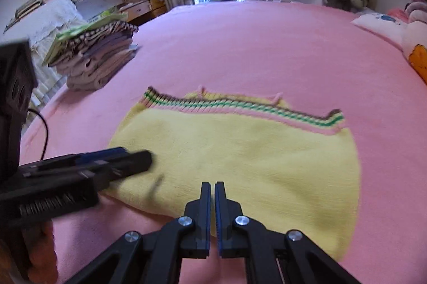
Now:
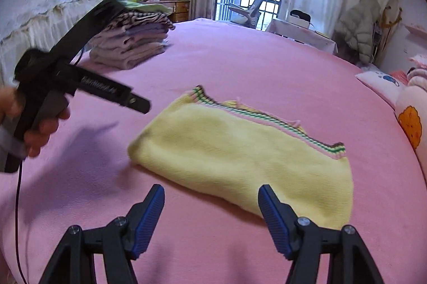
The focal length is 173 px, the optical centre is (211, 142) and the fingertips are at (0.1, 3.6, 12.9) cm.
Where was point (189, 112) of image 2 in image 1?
[141, 122]
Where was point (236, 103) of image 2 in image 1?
[197, 94]
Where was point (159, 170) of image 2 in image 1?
[125, 200]
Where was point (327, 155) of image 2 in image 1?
[319, 132]
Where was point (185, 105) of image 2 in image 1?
[137, 114]
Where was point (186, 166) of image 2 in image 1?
[142, 188]
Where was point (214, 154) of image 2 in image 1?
[170, 167]
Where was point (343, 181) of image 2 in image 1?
[345, 164]
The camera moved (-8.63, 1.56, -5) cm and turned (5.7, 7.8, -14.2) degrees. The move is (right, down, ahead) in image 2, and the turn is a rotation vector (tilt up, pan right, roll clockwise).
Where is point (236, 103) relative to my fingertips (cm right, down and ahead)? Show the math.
Match in image 1: (197, 94)
Lens distortion: small
Corrected for the turn = (197, 94) rotated by (-5.7, -7.8, 14.2) degrees = (184, 107)
Parallax in x = 184 - 236 = -52 px
Pixels from centre = 184 - 211 = -27 px
Depth = (focal length · move right - pixels from centre · move ahead) / parallax = (173 · (-8.63) - (-27) · (-5)) / (-52) = (-1492.99 - 135) / (-52) = -1627.99 / (-52) = 31.3 cm
Right of the camera ≈ 4.6 cm
Down from the camera ≈ -7.2 cm
Offset = (right, down, depth) - fingertips = (4.6, -7.2, 31.3) - (0.1, 3.6, 12.9) = (4.5, -10.8, 18.4) cm
Is that point where the fingertips would close? no
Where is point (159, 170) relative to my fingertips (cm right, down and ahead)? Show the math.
Match in image 1: (125, 200)
Lens distortion: too large to triangulate
Depth ≈ 21.2 cm
Right of the camera ≈ -6.6 cm
Down from the camera ≈ 3.6 cm
Offset = (right, down, depth) - fingertips = (-6.6, 3.6, 21.2) - (0.1, 3.6, 12.9) = (-6.7, 0.0, 8.3) cm
Is that point where the fingertips would close? no
